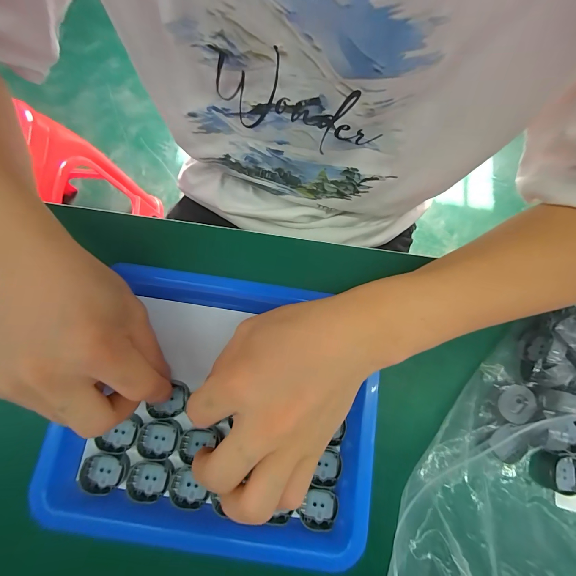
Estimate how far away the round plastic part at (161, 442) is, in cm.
21.1
